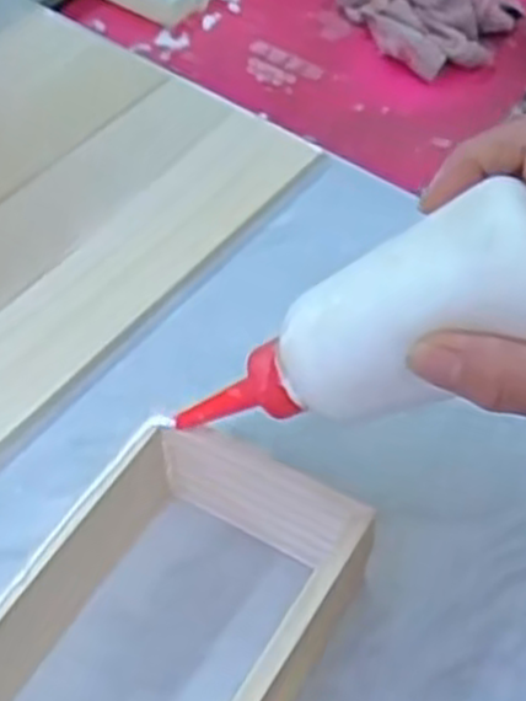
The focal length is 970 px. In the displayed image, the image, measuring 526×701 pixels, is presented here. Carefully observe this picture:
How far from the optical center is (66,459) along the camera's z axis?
444mm

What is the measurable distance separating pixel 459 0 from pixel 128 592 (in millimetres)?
451

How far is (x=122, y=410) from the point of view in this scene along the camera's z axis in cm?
46.1

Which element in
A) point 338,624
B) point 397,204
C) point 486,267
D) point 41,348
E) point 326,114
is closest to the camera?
point 486,267

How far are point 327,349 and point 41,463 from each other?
0.173m

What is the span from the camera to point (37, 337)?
0.485 metres

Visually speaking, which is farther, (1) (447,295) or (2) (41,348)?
(2) (41,348)

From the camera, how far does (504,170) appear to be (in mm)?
320

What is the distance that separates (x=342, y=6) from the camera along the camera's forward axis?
0.696 metres

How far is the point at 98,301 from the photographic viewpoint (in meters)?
0.507

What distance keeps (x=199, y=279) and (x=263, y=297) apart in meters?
0.036

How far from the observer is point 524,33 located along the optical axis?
2.165 ft

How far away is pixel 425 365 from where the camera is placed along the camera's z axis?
0.313m

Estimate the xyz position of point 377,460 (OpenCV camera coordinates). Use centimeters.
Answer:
(5.2, 4.9, 43.3)

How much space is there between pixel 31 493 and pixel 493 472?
0.207 metres

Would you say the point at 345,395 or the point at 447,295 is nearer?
the point at 447,295

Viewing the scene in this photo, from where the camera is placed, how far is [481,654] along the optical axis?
1.264 feet

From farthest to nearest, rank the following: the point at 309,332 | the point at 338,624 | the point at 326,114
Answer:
the point at 326,114 > the point at 338,624 > the point at 309,332

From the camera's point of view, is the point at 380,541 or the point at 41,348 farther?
the point at 41,348

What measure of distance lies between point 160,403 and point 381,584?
13.8 cm

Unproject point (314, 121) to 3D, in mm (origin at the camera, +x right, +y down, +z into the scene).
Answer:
(32, -145, 624)

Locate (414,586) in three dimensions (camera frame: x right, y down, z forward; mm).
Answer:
(64, 99, 404)

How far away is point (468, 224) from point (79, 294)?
0.256 meters
